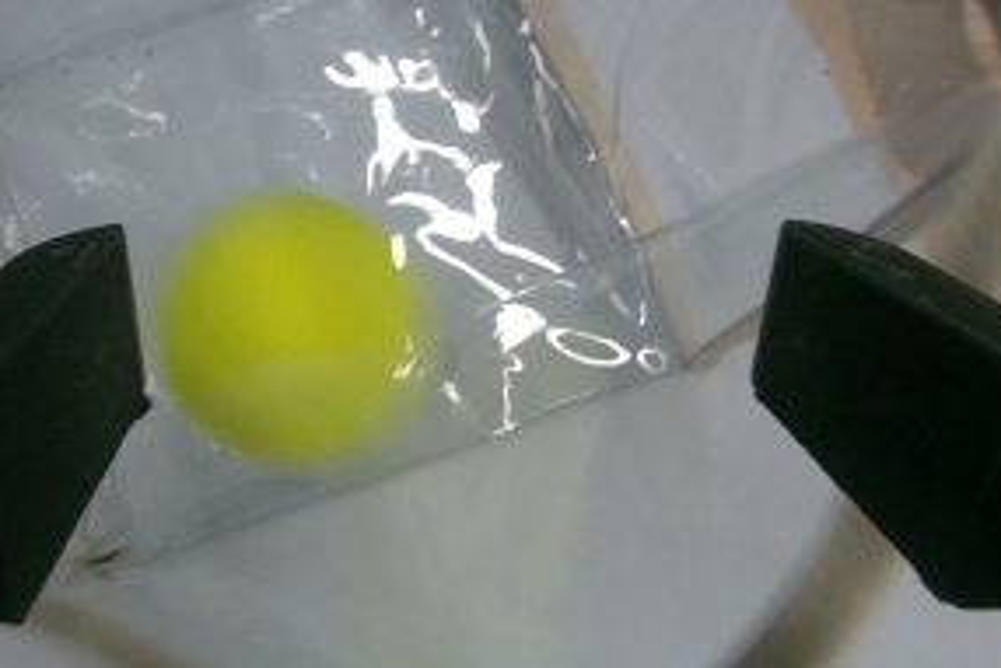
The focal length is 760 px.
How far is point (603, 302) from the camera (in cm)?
29.0
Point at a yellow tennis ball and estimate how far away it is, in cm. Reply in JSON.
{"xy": [288, 306], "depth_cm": 28.6}
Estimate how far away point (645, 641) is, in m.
0.27
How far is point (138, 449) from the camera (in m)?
0.28
